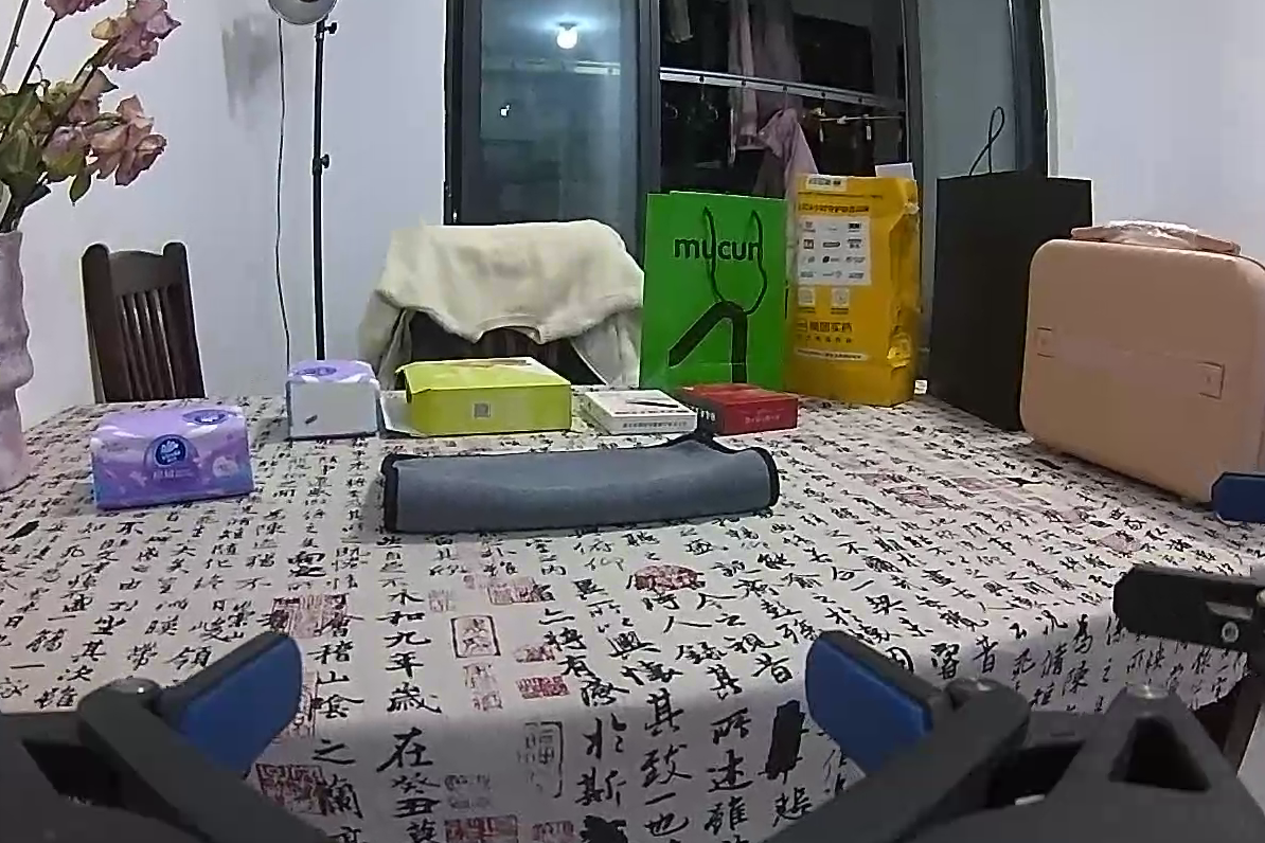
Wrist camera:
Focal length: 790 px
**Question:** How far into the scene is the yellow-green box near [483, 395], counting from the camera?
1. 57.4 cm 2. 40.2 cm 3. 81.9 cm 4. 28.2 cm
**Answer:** 3. 81.9 cm

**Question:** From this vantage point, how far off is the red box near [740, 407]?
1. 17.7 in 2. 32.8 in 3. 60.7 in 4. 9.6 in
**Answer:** 2. 32.8 in

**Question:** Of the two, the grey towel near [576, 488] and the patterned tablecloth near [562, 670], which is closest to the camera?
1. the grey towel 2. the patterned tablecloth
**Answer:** 2. the patterned tablecloth

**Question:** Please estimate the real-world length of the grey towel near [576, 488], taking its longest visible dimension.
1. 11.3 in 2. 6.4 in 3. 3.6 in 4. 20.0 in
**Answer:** 1. 11.3 in

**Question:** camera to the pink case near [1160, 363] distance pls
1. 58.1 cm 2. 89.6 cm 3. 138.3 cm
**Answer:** 1. 58.1 cm

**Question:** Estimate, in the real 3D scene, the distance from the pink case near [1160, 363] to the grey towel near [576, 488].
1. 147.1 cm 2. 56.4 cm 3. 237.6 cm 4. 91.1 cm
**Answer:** 2. 56.4 cm

